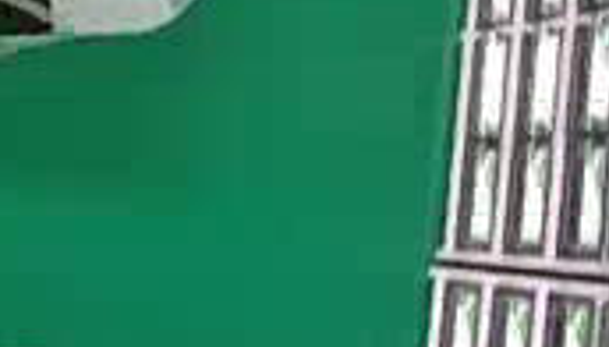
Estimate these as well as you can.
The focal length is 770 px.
Operator: Any idea how far the spot at column 224, row 86 is from the spot at column 19, row 270 in millimeters?
Robot: 147
Operator: Quick one: depth of the spot at column 168, row 281 in millimeters?
Robot: 413
Operator: Between the spot at column 224, row 86 and the spot at column 380, row 83, which is nearer the lens?
Robot: spot at column 224, row 86
Operator: Farther one, the spot at column 373, row 288 or the spot at column 238, row 164?
Robot: spot at column 373, row 288
Operator: camera to the spot at column 270, row 196 distance pls
Use millimeters.
Robot: 457
